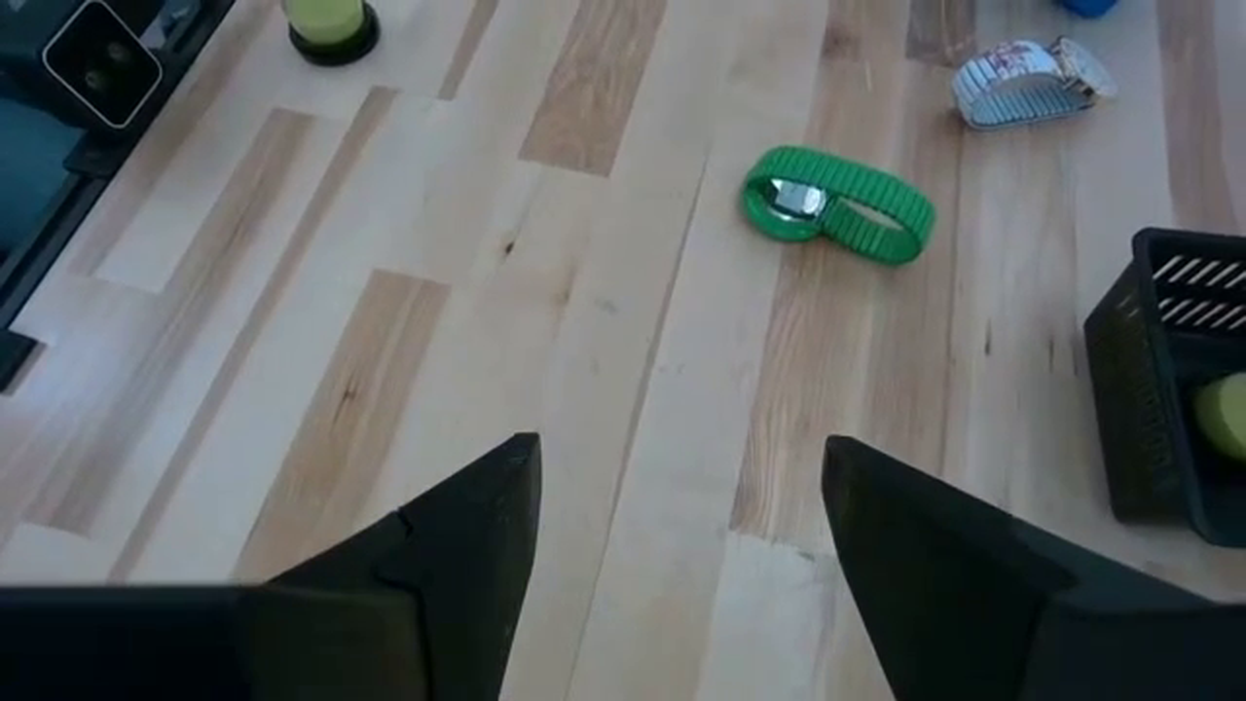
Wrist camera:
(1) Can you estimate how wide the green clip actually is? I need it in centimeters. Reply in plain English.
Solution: roughly 3.6cm
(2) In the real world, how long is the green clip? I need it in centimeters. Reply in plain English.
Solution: Approximately 8.2cm.
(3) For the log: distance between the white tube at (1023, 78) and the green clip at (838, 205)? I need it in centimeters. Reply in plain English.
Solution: Around 10.3cm.
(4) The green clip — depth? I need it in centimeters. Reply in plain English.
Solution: It's 28.5cm away.
